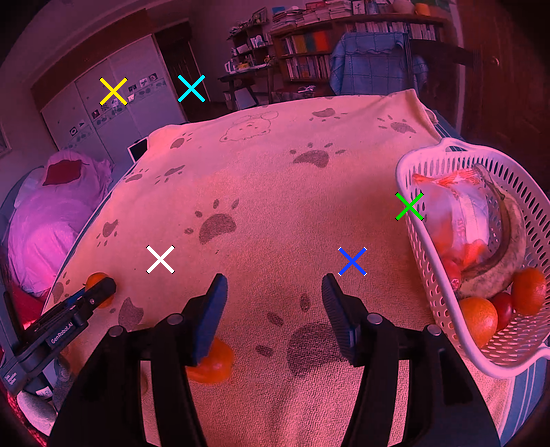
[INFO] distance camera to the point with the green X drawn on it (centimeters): 9.6
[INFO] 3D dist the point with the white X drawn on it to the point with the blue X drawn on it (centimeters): 20.0
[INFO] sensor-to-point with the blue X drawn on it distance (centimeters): 16.1
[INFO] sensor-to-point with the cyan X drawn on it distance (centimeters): 421.5
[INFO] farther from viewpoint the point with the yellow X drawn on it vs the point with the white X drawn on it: point with the yellow X drawn on it
